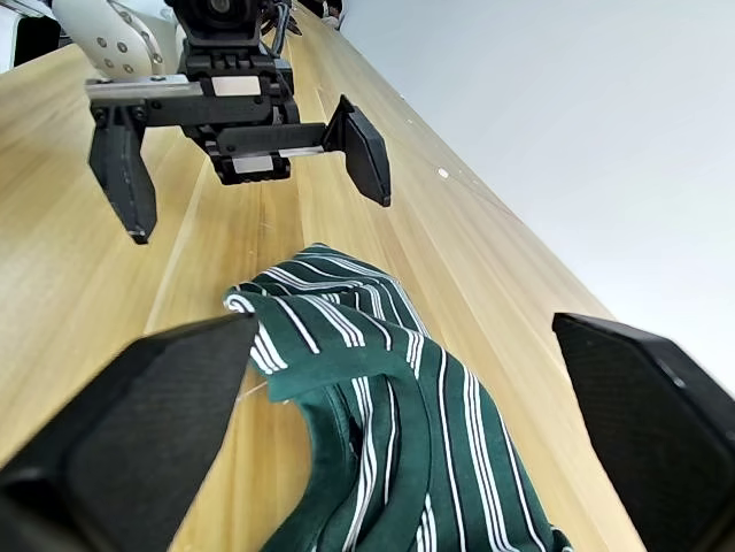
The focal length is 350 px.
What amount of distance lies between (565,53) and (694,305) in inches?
22.07

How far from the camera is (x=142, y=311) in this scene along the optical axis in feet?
0.649

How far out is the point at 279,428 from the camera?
0.598ft

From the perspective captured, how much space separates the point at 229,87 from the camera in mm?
180

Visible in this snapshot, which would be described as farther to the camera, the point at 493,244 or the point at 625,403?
the point at 493,244

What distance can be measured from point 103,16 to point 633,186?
76.1 cm

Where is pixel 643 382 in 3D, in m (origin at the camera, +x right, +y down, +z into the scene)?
(0.048, 0.015, 0.062)

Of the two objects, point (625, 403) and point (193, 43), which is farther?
point (193, 43)

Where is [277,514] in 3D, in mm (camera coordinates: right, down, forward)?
(-43, 95, 152)

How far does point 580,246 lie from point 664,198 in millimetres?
152

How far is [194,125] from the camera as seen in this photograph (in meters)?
0.184

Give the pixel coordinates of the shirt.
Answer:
[391, 391]

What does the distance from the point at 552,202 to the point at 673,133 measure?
0.730ft

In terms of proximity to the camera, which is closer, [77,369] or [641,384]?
[641,384]

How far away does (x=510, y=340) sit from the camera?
1.367 ft

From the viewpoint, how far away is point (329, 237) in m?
0.361

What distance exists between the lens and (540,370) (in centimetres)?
40.4

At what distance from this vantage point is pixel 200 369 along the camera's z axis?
0.243ft
